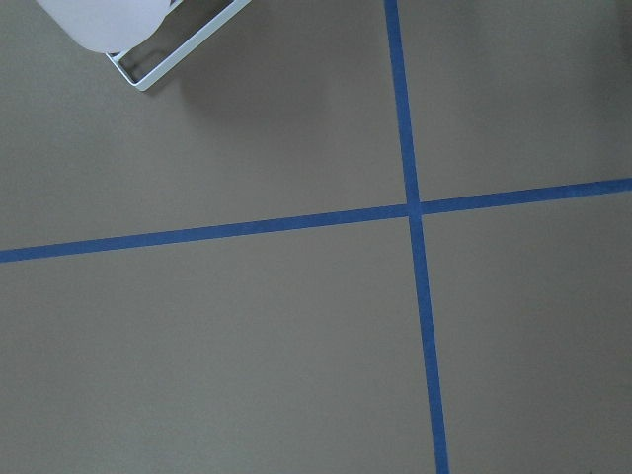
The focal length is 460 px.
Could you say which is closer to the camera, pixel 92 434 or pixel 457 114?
pixel 457 114

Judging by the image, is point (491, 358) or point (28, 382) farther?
point (28, 382)

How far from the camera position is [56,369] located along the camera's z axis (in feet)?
1.269

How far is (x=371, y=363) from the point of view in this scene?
0.365 metres

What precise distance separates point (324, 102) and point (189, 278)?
0.180 meters

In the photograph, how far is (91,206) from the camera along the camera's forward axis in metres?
0.382

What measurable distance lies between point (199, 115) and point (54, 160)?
0.130 metres

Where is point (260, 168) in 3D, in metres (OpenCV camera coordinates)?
(-0.045, -0.058, 0.371)

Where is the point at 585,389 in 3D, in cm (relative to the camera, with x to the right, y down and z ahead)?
(20.6, 11.5, 35.0)

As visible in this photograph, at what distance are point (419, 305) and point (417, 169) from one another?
0.351ft

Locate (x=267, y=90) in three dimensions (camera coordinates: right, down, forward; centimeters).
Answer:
(-4.0, -12.0, 37.0)

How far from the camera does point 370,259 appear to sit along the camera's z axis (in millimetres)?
364

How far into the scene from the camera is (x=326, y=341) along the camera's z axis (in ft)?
1.205

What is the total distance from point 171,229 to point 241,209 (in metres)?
0.061

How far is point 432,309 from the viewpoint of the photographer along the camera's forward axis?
36.0 cm

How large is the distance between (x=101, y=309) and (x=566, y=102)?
405mm

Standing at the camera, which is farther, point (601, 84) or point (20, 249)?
point (20, 249)

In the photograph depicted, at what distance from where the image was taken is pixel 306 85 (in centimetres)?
36.7

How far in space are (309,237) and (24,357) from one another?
0.869 ft

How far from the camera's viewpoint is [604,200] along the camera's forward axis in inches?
13.64

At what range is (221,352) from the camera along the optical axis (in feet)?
1.229
